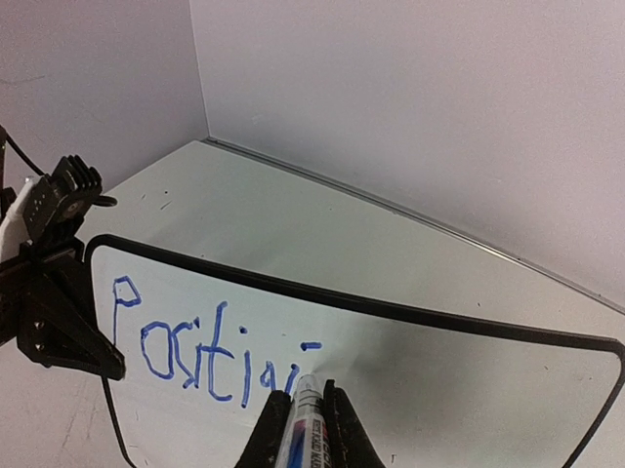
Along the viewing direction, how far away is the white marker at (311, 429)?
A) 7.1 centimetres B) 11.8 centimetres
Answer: A)
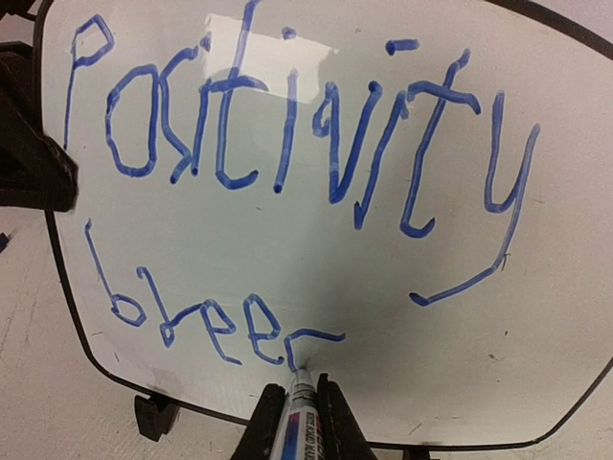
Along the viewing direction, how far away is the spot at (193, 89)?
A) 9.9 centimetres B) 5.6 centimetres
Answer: A)
